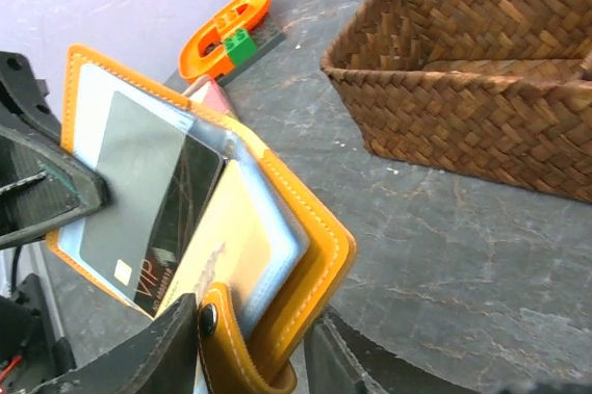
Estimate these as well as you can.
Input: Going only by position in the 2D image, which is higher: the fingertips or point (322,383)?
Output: The fingertips
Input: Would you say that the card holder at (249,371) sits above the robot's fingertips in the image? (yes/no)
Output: No
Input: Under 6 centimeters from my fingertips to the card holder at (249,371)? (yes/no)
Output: Yes
